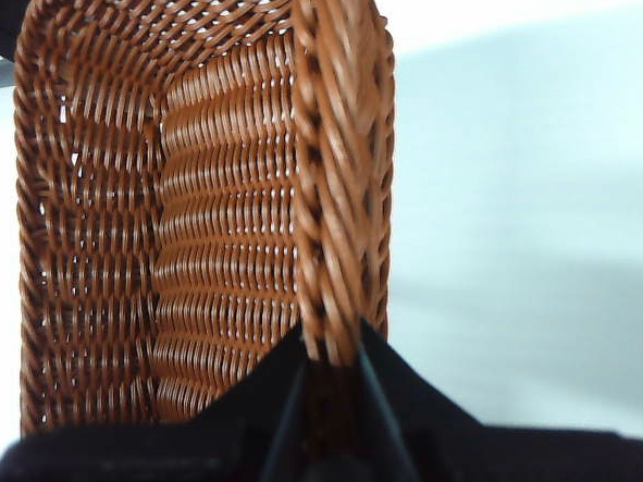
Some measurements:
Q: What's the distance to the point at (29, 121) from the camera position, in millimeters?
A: Depth: 216mm.
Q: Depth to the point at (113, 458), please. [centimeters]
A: Maybe 5.4cm.
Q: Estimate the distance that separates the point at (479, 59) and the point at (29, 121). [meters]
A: Somewhere around 0.265m.
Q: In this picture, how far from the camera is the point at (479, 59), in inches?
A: I'd say 12.8in.
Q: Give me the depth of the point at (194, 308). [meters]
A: Looks like 0.226m.
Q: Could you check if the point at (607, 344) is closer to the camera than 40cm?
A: Yes.
